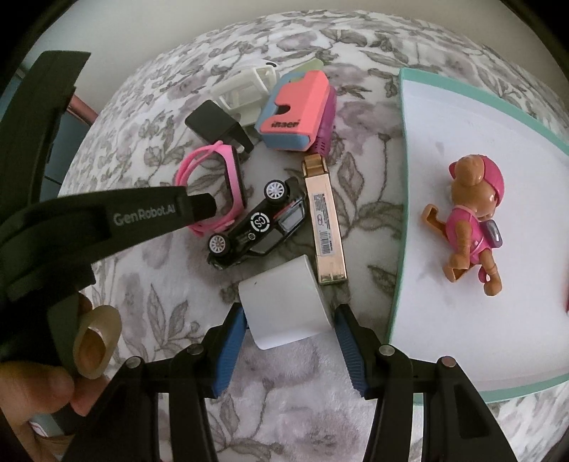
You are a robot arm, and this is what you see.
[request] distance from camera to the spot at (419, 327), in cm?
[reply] 10.6
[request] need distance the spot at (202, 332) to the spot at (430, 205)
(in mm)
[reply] 172
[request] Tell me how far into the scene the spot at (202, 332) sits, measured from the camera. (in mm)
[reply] 144
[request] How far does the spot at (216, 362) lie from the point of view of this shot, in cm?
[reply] 7.0
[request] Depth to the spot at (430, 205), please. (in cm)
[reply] 10.4
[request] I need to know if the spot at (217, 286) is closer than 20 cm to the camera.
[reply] yes
